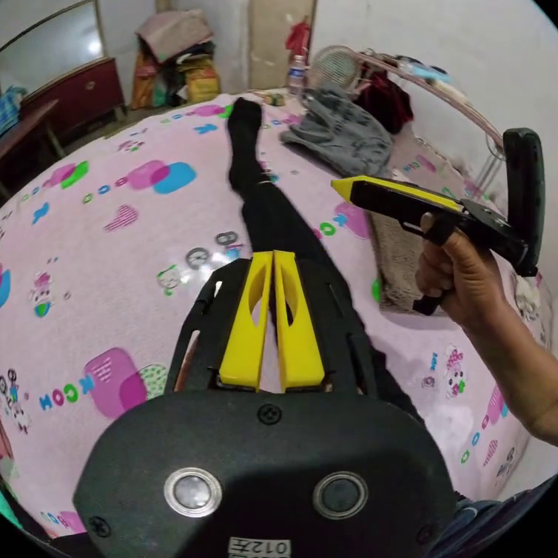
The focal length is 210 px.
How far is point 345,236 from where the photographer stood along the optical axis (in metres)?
0.481

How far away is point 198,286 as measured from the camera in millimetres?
361

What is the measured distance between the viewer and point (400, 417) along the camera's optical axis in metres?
0.050

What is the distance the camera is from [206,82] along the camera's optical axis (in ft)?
4.984

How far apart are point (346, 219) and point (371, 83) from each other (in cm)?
68.5

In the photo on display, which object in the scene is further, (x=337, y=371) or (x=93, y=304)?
(x=93, y=304)

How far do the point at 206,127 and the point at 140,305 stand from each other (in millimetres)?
653

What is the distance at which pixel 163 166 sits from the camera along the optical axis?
1.608 feet

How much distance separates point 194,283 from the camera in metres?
0.377

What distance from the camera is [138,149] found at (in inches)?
20.05

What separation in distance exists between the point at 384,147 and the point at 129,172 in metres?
0.807

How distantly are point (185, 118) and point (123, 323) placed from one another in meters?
0.791

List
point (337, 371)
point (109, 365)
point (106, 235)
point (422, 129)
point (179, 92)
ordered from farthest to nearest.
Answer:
point (179, 92), point (422, 129), point (106, 235), point (109, 365), point (337, 371)

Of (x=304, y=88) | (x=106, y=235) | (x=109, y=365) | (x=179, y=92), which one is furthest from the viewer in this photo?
(x=179, y=92)

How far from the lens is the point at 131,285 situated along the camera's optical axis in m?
0.350

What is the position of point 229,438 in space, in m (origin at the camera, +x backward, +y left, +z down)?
(-0.045, 0.012, 0.043)

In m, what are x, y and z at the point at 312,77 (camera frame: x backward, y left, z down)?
(-0.581, -0.157, -0.798)

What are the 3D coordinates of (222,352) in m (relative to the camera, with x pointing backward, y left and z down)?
(-0.071, 0.020, 0.027)

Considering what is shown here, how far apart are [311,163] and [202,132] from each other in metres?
0.401

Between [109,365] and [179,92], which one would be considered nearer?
[109,365]

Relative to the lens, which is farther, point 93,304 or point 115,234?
point 115,234

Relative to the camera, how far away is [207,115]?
63.9 cm

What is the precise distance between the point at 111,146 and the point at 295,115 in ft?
2.503
